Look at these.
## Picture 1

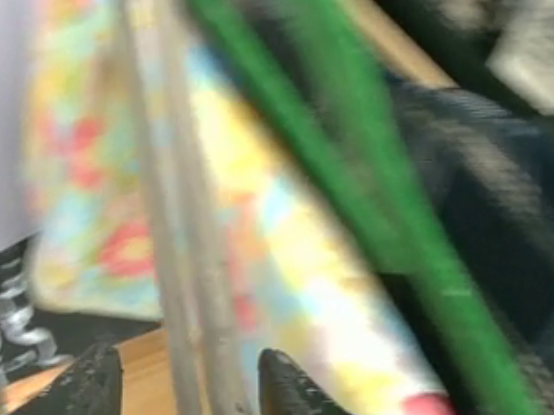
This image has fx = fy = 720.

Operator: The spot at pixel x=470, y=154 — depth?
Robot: 0.233 m
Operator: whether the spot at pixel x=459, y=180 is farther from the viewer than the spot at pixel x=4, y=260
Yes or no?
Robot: no
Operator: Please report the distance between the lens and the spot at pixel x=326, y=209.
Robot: 0.254 m
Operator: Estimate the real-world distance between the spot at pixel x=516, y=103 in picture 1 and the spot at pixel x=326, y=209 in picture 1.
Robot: 0.081 m
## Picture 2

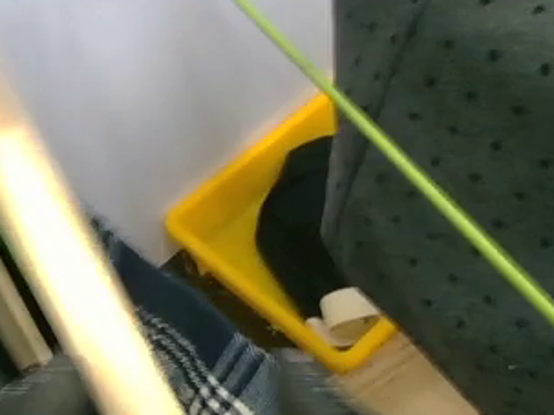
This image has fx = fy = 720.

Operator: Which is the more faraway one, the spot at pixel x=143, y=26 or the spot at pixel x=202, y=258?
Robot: the spot at pixel x=202, y=258
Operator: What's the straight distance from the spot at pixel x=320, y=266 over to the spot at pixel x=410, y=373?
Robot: 0.137 m
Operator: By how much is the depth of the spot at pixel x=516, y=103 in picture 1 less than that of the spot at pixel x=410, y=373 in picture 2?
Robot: 0.339 m
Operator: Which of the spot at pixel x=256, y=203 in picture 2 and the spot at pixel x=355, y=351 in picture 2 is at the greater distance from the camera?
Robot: the spot at pixel x=256, y=203 in picture 2
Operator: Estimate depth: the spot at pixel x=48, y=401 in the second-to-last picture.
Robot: 0.102 m
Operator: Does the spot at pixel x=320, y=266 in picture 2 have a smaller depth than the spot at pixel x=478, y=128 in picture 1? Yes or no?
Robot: no
